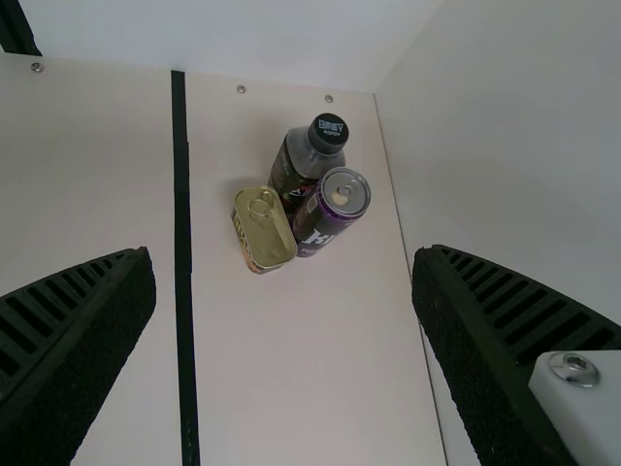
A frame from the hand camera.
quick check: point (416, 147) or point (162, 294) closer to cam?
Between point (416, 147) and point (162, 294), the one more in the foreground is point (162, 294).
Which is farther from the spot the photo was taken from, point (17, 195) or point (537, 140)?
Comparing point (17, 195) with point (537, 140), the object at greater depth is point (17, 195).
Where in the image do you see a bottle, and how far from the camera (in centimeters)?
(296, 171), 41.4 cm
